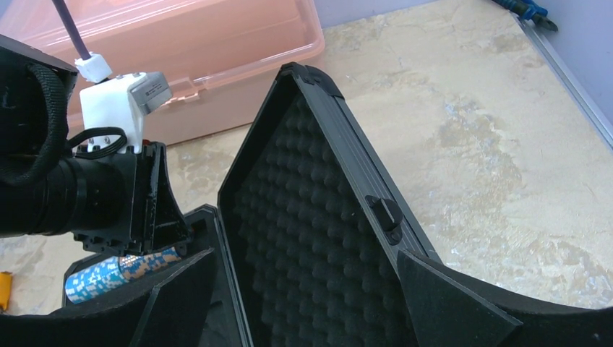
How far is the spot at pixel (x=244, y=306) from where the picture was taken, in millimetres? About 317 mm
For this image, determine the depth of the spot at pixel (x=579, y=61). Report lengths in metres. About 0.454 m
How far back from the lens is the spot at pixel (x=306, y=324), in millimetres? About 268 mm
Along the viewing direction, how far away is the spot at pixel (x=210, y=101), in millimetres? About 443 mm
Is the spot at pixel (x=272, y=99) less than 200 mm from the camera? No
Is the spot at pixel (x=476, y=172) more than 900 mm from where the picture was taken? No
